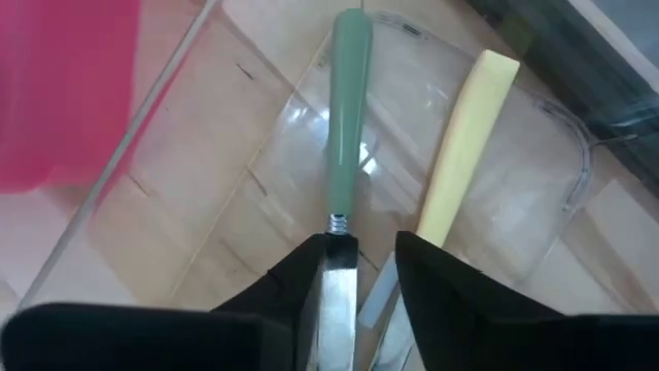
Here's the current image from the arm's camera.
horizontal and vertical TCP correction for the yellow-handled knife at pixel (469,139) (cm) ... right 5.4, then up 2.2
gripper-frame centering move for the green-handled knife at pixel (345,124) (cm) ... left 0.3, then up 2.8
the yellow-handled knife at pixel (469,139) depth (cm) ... 15.5
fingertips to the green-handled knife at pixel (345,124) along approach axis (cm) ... 6.2
